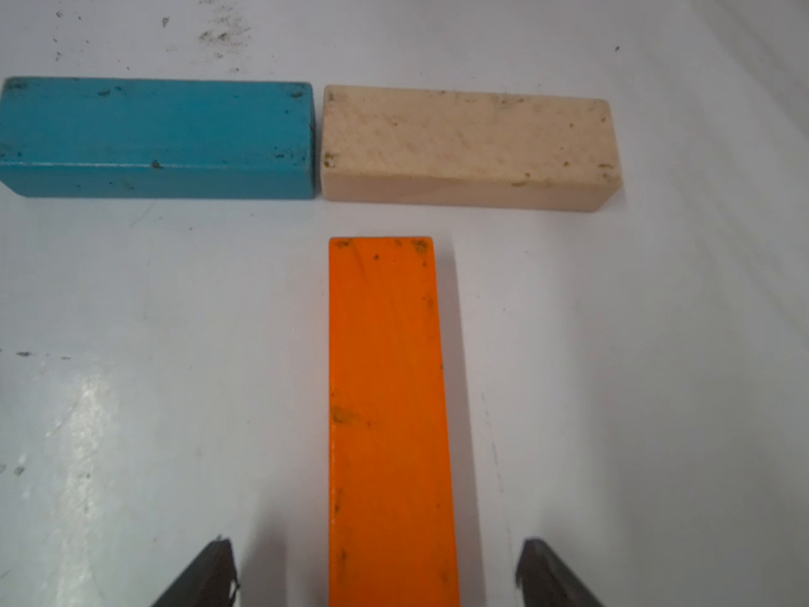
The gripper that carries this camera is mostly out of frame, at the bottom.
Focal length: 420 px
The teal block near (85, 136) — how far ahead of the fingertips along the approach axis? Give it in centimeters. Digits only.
6.4

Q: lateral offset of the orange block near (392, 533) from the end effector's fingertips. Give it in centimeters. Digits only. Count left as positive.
-0.4

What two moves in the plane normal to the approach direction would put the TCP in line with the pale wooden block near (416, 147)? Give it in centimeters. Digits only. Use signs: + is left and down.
[-1.2, -7.8]

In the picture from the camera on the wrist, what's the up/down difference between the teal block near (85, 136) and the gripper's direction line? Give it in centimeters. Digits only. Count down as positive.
-8.1

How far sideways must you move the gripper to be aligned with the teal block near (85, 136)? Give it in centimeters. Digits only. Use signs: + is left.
8.1

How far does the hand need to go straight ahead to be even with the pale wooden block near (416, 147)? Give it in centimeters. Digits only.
6.8

